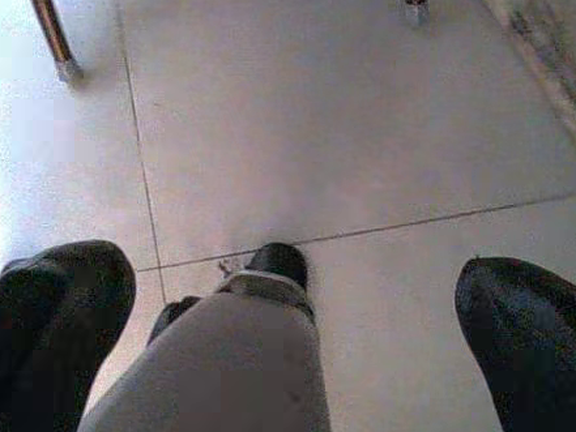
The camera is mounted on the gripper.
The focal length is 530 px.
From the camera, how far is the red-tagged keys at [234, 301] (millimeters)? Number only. No red-tagged keys visible
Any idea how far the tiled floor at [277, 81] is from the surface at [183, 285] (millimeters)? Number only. 259
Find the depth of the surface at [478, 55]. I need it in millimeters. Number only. 615
